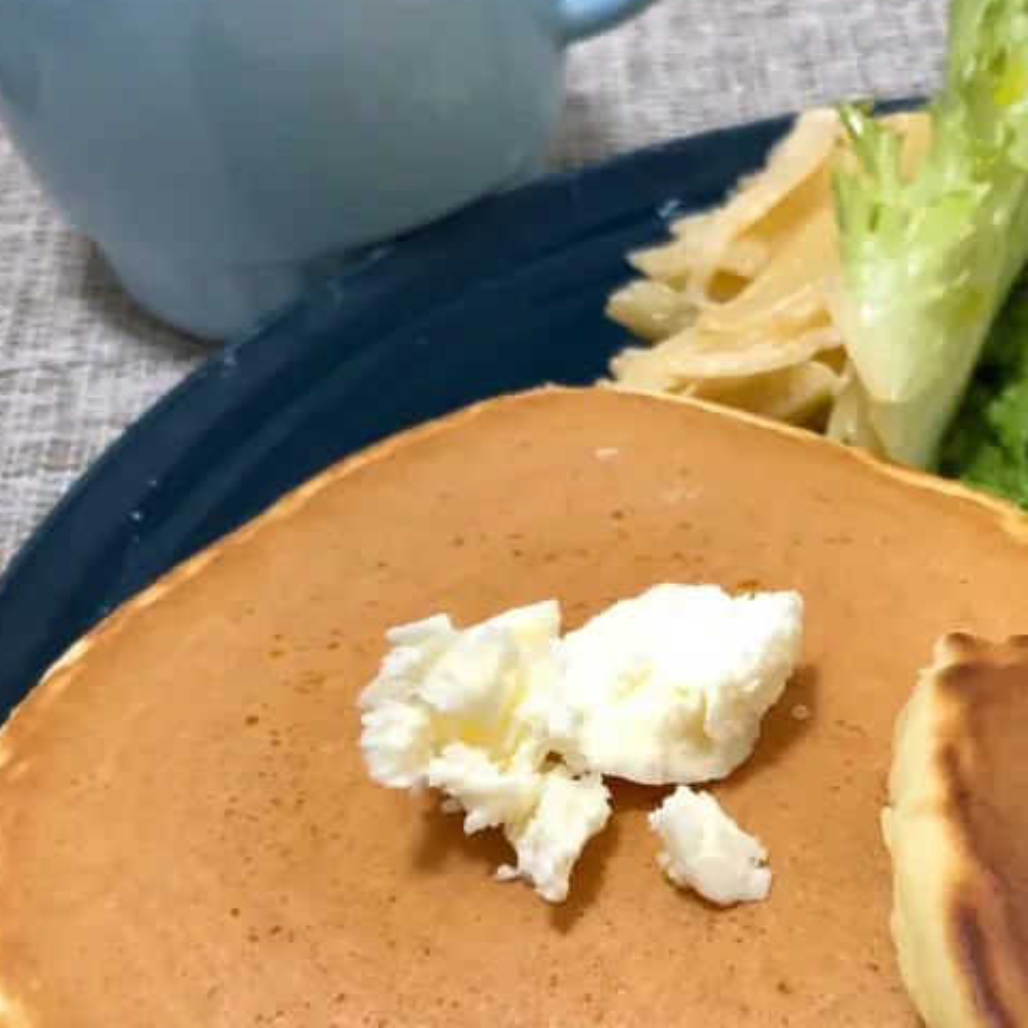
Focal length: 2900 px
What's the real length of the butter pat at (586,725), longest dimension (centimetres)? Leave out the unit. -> 4.6
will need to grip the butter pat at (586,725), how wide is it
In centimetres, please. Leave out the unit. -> 2.9
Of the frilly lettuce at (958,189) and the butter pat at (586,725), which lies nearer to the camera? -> butter pat
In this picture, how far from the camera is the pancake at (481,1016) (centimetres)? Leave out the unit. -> 31.1
